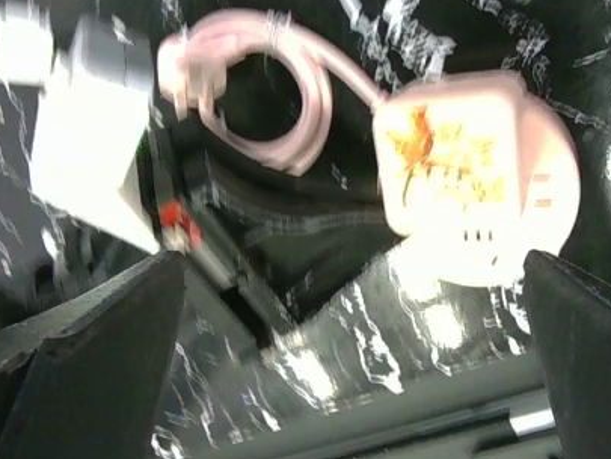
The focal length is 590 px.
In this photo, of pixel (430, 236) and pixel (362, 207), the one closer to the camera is pixel (430, 236).
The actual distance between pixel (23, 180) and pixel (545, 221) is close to 14.2 inches.
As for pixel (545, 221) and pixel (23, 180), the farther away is pixel (23, 180).
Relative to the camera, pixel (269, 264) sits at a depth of 10.6 inches.
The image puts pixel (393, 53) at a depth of 12.1 inches.
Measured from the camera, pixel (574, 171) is 10.5 inches away.
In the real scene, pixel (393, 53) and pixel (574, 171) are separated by 4.4 inches, point to point.
